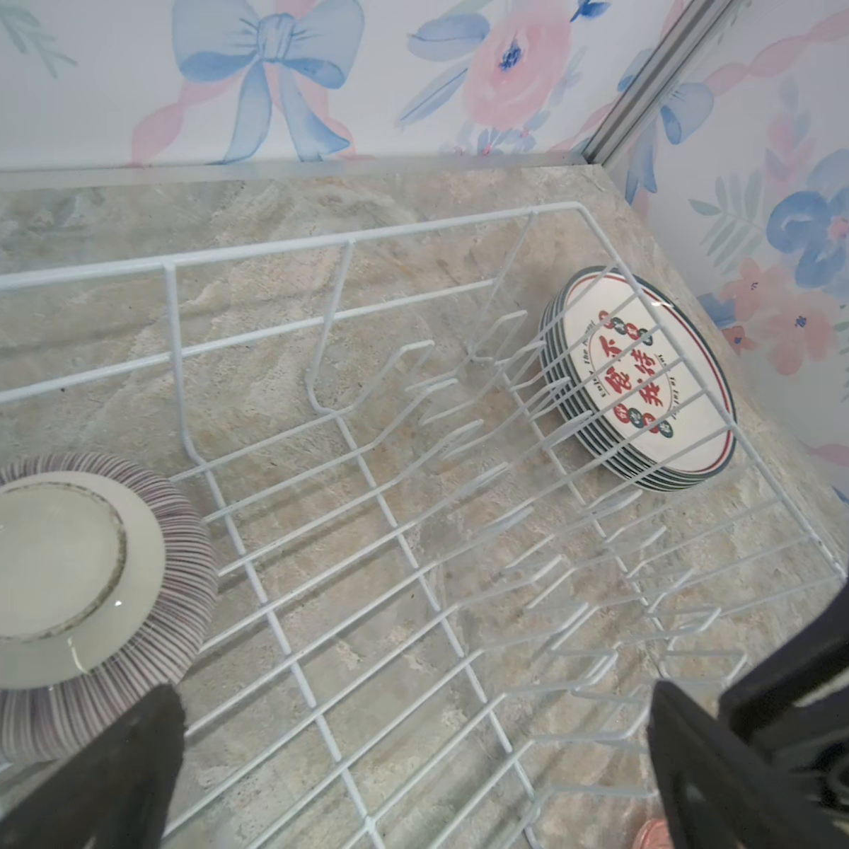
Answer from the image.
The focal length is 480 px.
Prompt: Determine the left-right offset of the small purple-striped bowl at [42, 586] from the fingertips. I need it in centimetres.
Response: 11.6 centimetres to the left

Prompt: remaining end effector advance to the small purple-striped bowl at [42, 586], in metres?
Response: 0.054 metres

